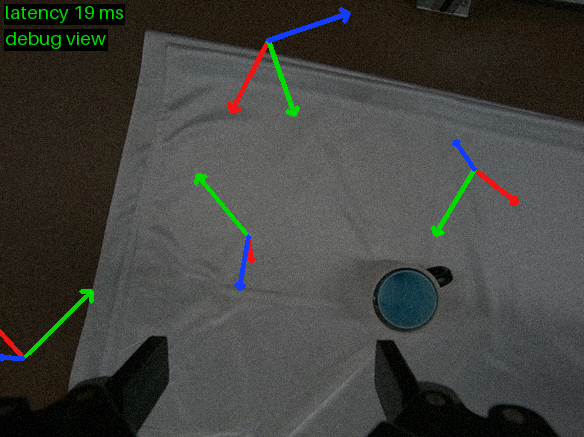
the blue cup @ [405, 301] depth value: 47.1 centimetres
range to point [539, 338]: 53.2 centimetres
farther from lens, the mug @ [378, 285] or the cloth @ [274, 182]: the cloth
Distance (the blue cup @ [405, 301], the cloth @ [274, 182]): 25.6 centimetres
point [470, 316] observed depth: 53.5 centimetres
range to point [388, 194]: 53.9 centimetres
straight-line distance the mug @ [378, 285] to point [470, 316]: 18.8 centimetres
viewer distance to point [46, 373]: 56.1 centimetres
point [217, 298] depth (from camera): 54.8 centimetres
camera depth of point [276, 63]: 54.2 centimetres
